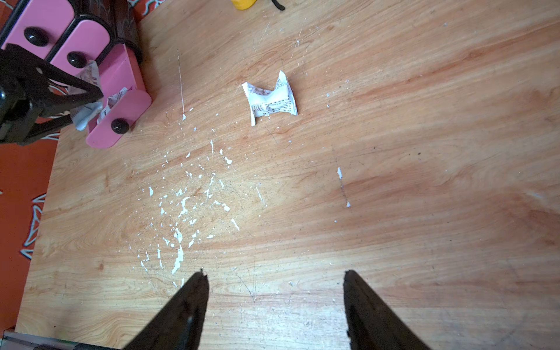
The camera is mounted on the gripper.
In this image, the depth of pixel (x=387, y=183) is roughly 198 millimetres.
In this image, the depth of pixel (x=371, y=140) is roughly 214 millimetres.
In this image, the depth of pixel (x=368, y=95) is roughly 226 millimetres.
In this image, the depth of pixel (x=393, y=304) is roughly 175 millimetres.
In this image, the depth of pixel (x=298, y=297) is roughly 210 millimetres.
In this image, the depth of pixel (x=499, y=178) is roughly 164 millimetres.
